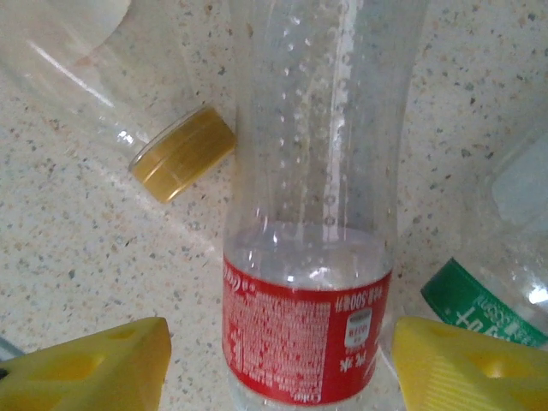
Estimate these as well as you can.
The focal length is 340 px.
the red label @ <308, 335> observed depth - 4.0 inches
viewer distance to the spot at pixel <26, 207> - 6.7 inches
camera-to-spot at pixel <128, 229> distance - 6.5 inches
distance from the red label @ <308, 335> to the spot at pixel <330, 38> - 4.5 inches
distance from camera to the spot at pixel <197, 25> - 5.5 inches
